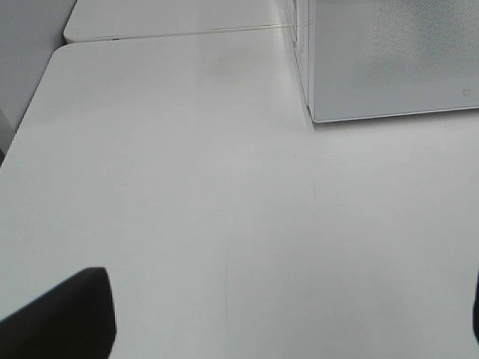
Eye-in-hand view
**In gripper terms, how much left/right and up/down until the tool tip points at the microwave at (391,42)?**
10.7 centimetres to the right and 3.0 centimetres up

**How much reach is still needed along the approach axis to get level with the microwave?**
~37.1 centimetres

